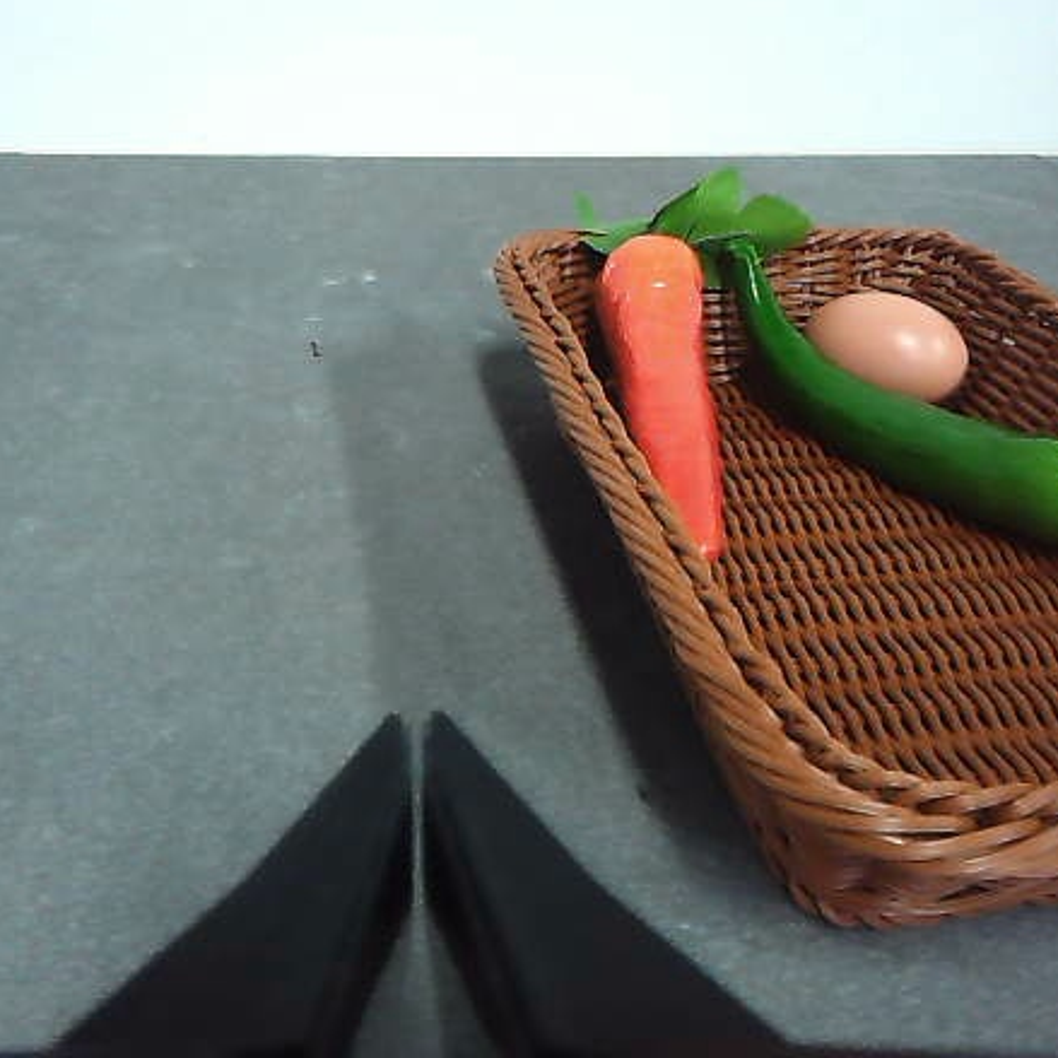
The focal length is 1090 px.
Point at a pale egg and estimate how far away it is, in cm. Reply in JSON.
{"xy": [890, 345], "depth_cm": 40.1}
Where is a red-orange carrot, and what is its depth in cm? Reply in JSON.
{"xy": [671, 384], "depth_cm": 36.0}
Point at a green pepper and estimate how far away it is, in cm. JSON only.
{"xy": [919, 439], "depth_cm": 36.2}
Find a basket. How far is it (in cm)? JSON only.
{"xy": [885, 673], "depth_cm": 29.8}
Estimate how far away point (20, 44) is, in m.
0.658
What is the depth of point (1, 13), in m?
0.647
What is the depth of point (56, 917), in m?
0.240
